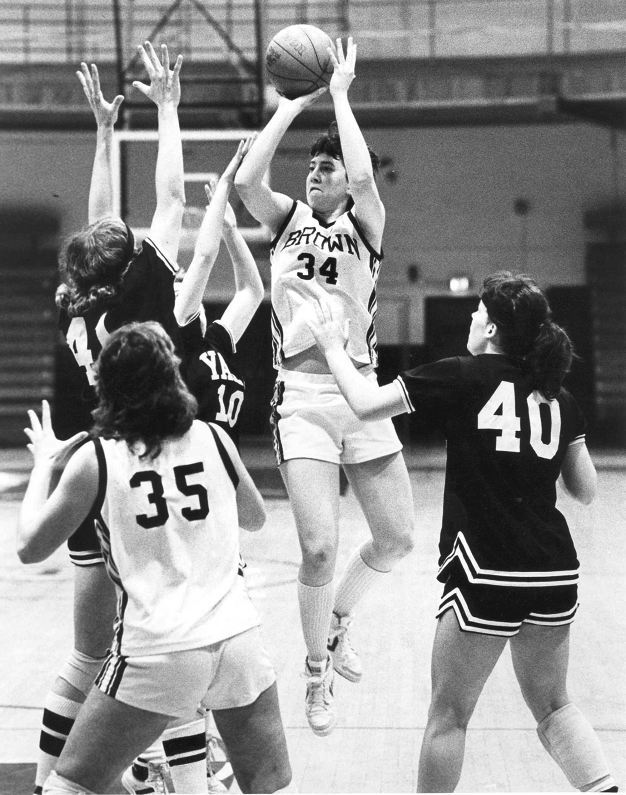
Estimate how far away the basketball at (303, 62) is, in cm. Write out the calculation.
Edge pixels: (298, 24), (298, 97)
Real size ≈ 27.1 cm
Size in the image = 97 - 24 = 73 px
Focal length ≈ 2020 px
Depth = focal length × real size / size in the image = 2020 × 27.1 / 73 = 749.9 cm
